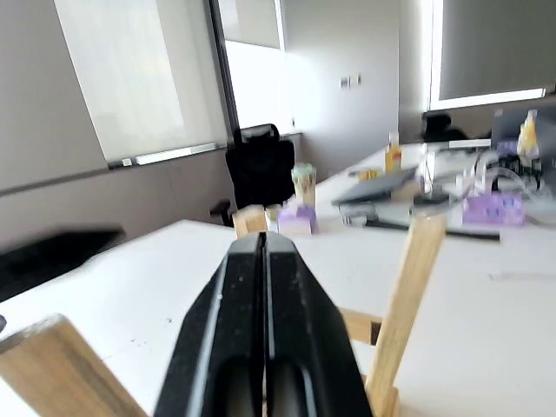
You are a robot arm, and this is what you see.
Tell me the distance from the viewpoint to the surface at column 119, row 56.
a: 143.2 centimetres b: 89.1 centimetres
a

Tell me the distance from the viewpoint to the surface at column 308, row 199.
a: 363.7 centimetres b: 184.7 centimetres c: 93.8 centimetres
c

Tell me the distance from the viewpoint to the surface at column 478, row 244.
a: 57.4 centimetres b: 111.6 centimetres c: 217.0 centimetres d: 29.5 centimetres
a

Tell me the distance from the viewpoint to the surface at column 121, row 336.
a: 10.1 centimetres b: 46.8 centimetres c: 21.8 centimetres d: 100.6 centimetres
b

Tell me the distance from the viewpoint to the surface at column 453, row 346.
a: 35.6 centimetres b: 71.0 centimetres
a

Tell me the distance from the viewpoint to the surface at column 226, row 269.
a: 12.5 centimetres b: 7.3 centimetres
b

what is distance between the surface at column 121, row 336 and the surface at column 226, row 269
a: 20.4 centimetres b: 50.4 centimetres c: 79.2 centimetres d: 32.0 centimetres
b

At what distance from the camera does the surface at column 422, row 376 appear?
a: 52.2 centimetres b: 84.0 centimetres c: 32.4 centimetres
c

